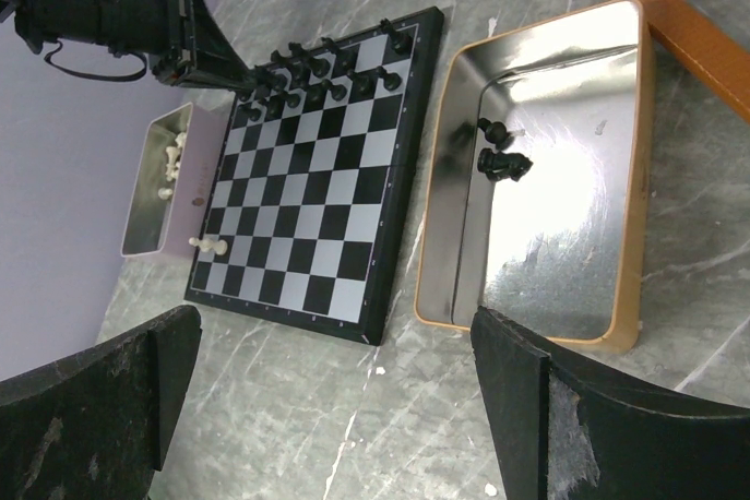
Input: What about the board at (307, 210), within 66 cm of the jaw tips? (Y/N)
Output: Y
